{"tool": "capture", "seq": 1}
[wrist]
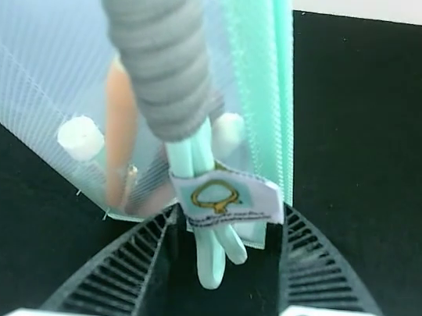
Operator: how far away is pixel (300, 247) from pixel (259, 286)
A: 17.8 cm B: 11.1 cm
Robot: B: 11.1 cm
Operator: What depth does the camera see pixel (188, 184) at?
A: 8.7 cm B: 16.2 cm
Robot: A: 8.7 cm
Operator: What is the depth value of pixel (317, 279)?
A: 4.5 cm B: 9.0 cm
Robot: B: 9.0 cm
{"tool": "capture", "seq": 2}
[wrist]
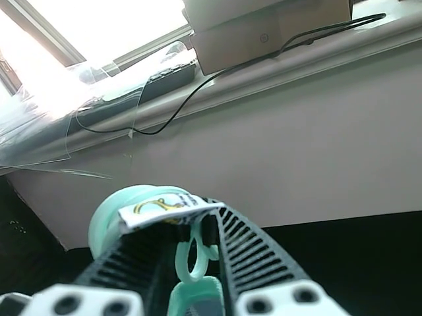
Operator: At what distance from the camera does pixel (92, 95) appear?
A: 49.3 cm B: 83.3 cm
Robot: A: 49.3 cm
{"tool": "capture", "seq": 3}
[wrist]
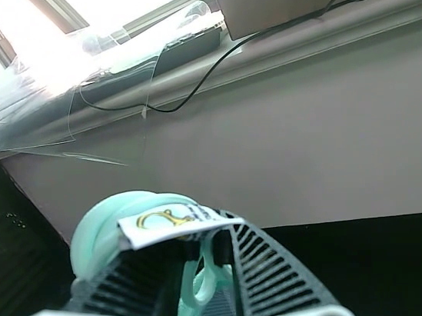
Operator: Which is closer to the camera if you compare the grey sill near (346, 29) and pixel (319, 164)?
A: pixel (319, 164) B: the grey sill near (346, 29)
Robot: B: the grey sill near (346, 29)
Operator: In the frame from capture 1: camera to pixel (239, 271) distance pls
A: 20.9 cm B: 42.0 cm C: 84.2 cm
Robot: A: 20.9 cm
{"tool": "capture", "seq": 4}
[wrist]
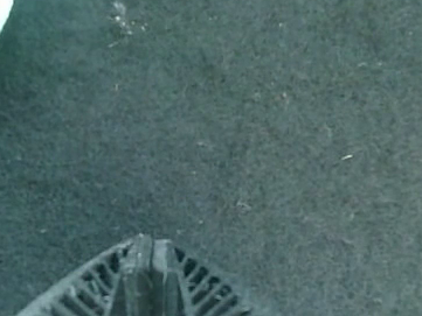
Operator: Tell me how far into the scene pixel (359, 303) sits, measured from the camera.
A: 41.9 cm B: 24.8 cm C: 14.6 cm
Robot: C: 14.6 cm
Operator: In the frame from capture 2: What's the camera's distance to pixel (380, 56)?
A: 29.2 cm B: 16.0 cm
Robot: A: 29.2 cm
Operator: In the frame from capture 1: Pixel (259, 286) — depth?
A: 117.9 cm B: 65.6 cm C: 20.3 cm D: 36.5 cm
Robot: C: 20.3 cm
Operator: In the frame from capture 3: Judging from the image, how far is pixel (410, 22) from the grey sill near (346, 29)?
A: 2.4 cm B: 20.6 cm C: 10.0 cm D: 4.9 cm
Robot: D: 4.9 cm
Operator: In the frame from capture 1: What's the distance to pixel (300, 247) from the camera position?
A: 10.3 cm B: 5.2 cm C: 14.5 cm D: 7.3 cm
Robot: A: 10.3 cm
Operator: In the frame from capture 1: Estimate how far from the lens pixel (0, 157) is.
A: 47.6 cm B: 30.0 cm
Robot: B: 30.0 cm
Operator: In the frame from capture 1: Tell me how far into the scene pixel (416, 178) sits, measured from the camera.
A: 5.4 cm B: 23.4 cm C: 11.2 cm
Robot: B: 23.4 cm
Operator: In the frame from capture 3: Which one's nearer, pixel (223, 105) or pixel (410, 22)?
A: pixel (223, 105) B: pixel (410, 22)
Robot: B: pixel (410, 22)
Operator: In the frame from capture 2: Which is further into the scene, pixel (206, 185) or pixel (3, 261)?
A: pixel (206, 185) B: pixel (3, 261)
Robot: B: pixel (3, 261)
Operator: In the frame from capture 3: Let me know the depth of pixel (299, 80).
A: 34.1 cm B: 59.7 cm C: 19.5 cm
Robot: A: 34.1 cm
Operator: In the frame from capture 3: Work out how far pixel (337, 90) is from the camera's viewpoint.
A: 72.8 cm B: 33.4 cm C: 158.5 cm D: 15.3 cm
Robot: B: 33.4 cm
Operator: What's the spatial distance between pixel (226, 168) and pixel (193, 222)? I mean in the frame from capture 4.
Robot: 1.8 cm
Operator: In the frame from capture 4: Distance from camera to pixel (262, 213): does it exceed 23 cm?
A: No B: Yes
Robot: A: No
